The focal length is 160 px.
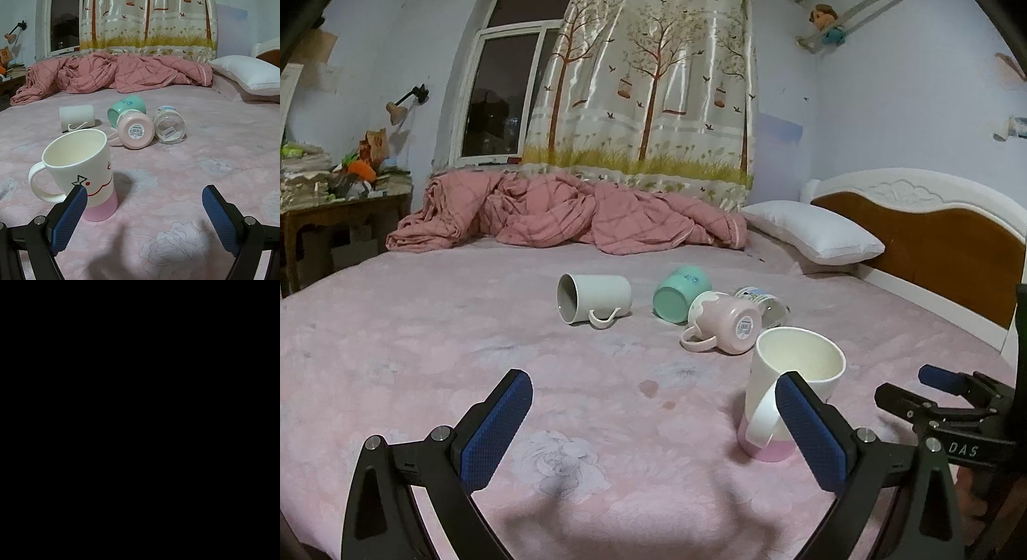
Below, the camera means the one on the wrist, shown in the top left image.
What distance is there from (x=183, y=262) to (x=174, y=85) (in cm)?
114.9

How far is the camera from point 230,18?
999 millimetres

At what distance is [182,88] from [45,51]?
1.59 meters

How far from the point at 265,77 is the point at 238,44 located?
76.3 cm

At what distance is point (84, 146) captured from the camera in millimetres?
204

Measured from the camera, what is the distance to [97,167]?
0.16m

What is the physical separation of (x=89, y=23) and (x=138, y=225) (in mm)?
1549

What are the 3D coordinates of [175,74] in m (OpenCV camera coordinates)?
(0.257, -0.472, 1.093)

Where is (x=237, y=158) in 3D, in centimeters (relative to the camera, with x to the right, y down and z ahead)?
(20.8, 3.9, 30.3)

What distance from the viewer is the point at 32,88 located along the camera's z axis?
97.2 centimetres

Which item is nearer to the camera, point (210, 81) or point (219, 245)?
point (219, 245)

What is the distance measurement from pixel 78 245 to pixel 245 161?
333 millimetres

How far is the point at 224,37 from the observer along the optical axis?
43.24 inches

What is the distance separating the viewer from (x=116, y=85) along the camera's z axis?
106.9 cm

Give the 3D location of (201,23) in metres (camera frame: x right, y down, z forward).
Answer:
(0.484, -0.941, 0.994)

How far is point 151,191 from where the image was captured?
0.782 ft

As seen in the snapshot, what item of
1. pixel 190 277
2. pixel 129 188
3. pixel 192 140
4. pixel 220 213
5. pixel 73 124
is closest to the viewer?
pixel 220 213

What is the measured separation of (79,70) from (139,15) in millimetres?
709

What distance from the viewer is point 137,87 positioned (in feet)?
3.34

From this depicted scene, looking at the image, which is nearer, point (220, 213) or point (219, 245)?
point (220, 213)

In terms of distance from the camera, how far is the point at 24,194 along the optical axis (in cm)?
22.0

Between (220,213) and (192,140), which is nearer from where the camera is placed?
(220,213)

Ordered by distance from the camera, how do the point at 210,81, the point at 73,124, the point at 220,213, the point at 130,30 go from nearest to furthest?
the point at 220,213 → the point at 73,124 → the point at 210,81 → the point at 130,30
